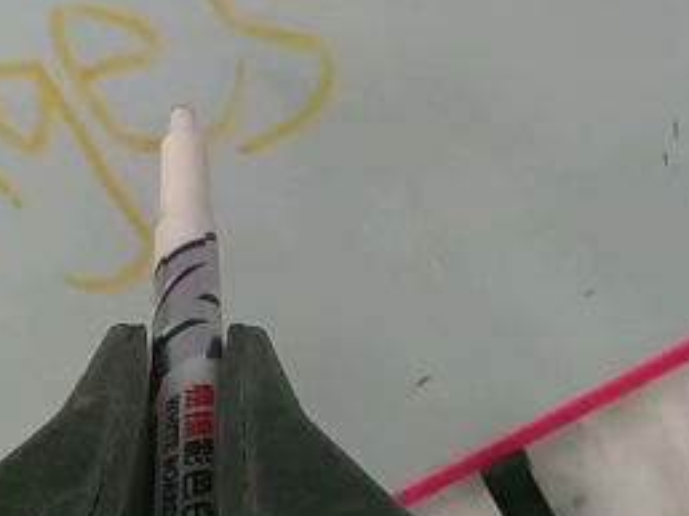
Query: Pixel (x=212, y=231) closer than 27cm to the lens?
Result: yep
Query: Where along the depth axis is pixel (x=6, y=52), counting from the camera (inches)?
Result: 9.8in
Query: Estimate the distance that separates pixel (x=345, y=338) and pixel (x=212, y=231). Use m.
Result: 0.135m
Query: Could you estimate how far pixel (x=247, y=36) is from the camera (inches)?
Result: 9.7in
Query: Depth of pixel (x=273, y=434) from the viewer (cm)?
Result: 10.5cm
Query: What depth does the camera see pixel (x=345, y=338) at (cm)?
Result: 29.0cm
